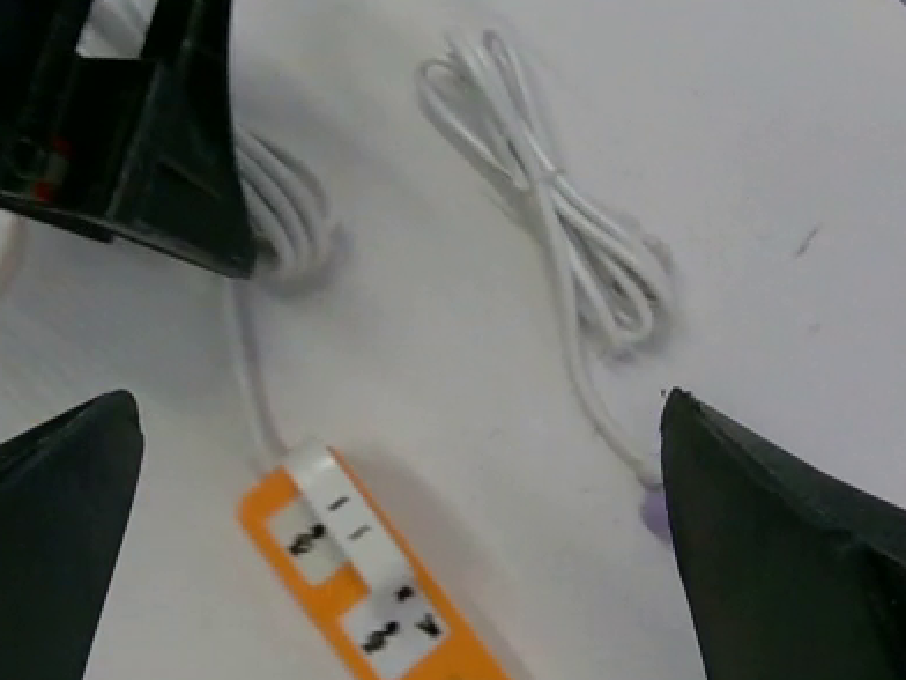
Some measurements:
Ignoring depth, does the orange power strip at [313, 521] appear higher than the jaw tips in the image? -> no
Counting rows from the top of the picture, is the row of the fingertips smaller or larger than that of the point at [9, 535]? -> smaller
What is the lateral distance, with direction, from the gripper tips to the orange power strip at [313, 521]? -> 1.7 in to the left
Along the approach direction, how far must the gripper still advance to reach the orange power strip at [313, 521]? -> about 3.5 in
